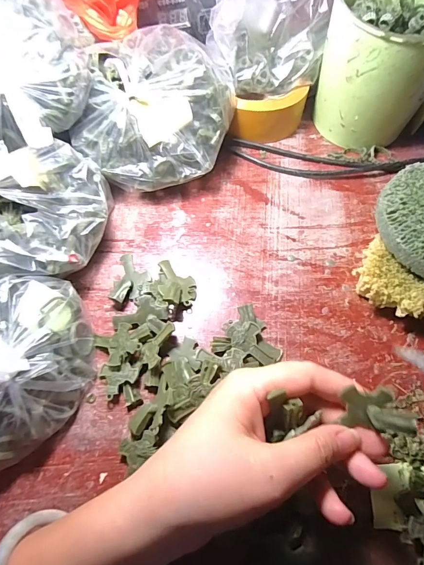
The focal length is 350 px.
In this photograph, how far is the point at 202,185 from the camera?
13.61 inches

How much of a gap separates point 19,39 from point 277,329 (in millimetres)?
277

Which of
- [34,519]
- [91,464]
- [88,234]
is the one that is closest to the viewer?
[34,519]

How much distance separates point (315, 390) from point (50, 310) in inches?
7.18

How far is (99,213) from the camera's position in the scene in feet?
0.938

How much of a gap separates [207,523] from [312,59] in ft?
1.200

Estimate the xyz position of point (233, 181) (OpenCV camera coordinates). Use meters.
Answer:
(0.022, -0.101, 0.348)

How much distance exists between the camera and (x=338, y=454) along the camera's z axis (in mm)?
194

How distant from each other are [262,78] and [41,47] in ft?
0.612

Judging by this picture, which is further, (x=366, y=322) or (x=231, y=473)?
(x=366, y=322)

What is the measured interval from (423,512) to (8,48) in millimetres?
408

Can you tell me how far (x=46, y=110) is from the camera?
0.848ft

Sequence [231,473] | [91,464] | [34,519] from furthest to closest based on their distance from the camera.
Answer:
[91,464]
[34,519]
[231,473]

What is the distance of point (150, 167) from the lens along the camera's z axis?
308mm

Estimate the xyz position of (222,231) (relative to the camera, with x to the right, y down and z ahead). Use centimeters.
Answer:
(0.9, -4.8, 32.6)

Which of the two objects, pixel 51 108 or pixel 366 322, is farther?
pixel 366 322

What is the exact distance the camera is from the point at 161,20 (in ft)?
1.160

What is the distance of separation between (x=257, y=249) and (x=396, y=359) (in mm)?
143

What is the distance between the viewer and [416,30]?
299 mm

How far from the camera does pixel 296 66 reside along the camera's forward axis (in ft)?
1.059

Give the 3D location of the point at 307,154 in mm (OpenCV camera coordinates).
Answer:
(97, -130, 353)

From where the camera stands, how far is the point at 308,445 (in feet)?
0.606

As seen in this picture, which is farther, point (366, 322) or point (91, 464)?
point (366, 322)
